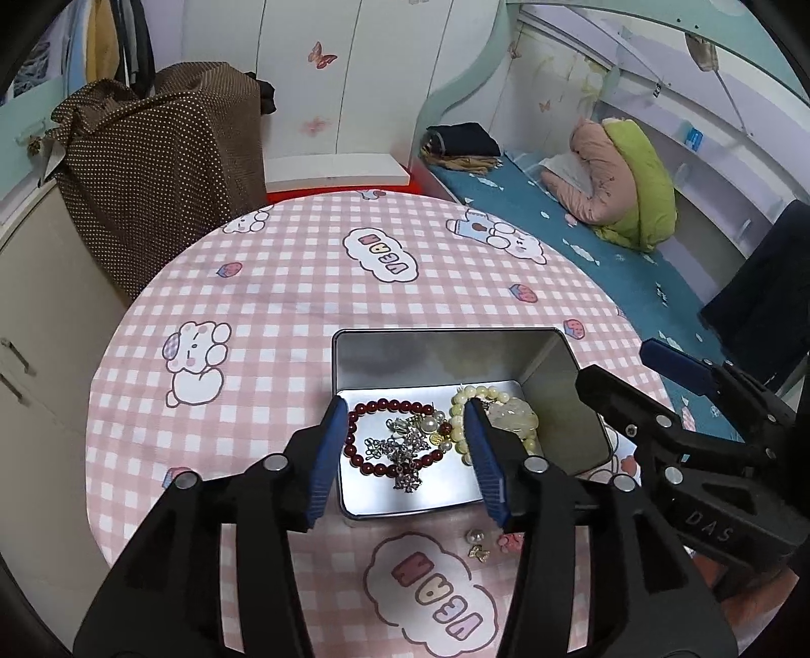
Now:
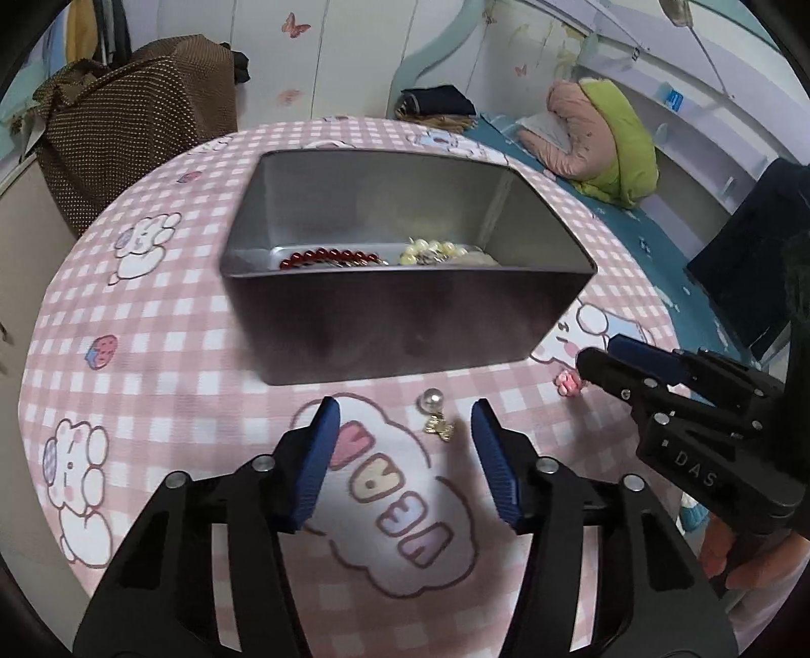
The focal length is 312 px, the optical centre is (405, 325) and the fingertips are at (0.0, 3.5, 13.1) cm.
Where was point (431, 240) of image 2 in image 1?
[478, 384]
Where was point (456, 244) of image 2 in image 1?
[499, 386]
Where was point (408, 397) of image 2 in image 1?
[458, 532]
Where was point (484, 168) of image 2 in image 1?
[531, 333]
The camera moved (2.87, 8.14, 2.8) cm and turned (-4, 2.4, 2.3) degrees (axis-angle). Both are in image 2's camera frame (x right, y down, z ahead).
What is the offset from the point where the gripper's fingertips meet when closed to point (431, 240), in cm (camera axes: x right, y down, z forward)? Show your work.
Same point in image 1: (478, 384)
Lens distortion: small
Without the rotation = (478, 384) rotated by (4, -2.4, -2.3) degrees = (465, 359)
Shift in y = 359 - 240 = 119 px
Pixels from centre = 359 - 325 = 34 px
Depth = (focal length * move down - pixels from centre * move ahead) / shift = (312 * 8.14 - 34 * 2.8) / 119 = (2539.68 - 95.2) / 119 = 2444.48 / 119 = 20.5 cm
Right of the camera ~ 1.8 cm
Down from the camera ~ -5.8 cm
From the fingertips = (right, down, depth) - fingertips = (1.8, -5.8, 20.5) - (0.0, 3.5, 13.1) = (1.8, -9.3, 7.4) cm
If I closed now, would that point be between the fingertips? no
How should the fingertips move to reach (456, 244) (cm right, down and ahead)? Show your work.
Same point in image 1: (499, 386)
Lens distortion: small
Without the rotation = (499, 386) rotated by (4, -2.4, -2.3) degrees = (486, 360)
Shift in y = 360 - 244 = 116 px
Pixels from centre = 360 - 325 = 35 px
Depth = (focal length * move down - pixels from centre * move ahead) / shift = (312 * 8.14 - 35 * 2.8) / 116 = (2539.68 - 98) / 116 = 2441.68 / 116 = 21.0 cm
Right of the camera ~ 3.5 cm
Down from the camera ~ -5.6 cm
From the fingertips = (right, down, depth) - fingertips = (3.5, -5.6, 21.0) - (0.0, 3.5, 13.1) = (3.5, -9.1, 7.9) cm
If I closed now, would that point be between the fingertips? no
